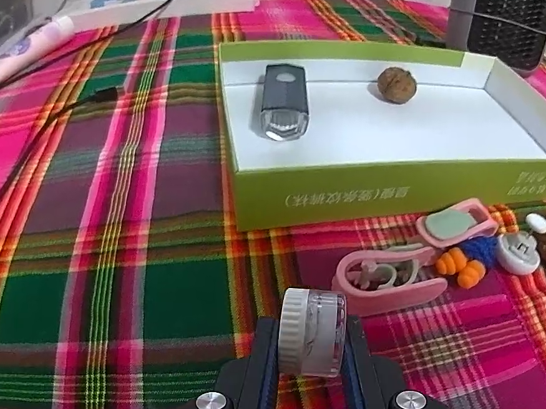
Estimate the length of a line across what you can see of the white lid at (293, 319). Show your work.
True size ≈ 2.5 cm
Edges: (288, 373), (296, 288)
Apparent size = √((296 - 288)² + (373 - 288)²) = 85 px
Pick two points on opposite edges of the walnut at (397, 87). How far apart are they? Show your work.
True size ≈ 2.8 cm
Edges: (385, 68), (407, 101)
Apparent size = √((407 - 385)² + (101 - 68)²) = 40 px
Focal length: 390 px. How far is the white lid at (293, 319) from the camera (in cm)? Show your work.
Distance = focal length · true size / apparent size = 390 · 2.5 / 85 = 11.5 cm
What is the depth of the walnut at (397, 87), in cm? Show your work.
Distance = focal length · true size / apparent size = 390 · 2.8 / 40 = 27.3 cm
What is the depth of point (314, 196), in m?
0.170
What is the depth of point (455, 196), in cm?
19.2
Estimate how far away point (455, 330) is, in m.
0.153
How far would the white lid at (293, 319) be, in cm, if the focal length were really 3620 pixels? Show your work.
Distance = focal length · true size / apparent size = 3620 · 2.5 / 85 = 106.5 cm
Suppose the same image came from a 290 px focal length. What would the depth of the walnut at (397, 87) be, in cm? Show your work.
Distance = focal length · true size / apparent size = 290 · 2.8 / 40 = 20.3 cm
